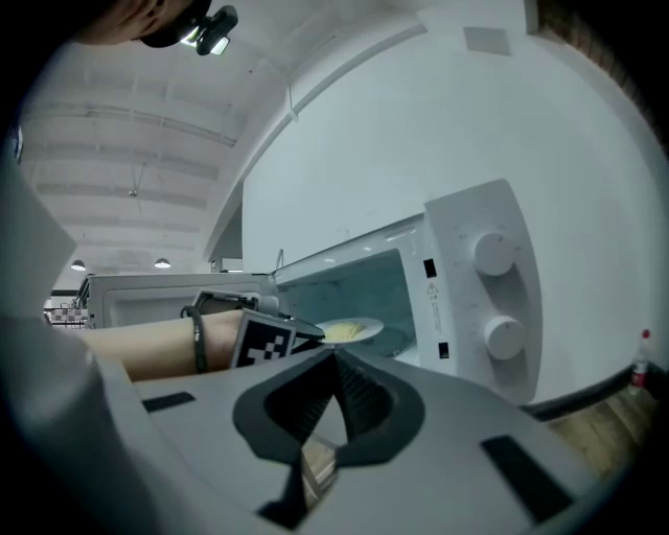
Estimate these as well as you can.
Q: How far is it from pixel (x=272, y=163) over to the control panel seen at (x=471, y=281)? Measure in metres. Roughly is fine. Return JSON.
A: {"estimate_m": 1.53}
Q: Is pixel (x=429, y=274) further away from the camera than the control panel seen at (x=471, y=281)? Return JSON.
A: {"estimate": true}
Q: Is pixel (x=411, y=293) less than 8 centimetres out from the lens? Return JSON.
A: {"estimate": false}
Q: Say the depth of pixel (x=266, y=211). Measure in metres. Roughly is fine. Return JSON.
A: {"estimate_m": 1.15}
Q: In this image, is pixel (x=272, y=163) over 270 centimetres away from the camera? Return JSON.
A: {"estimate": false}
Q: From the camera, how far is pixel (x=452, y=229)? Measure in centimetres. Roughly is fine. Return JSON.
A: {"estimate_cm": 13}
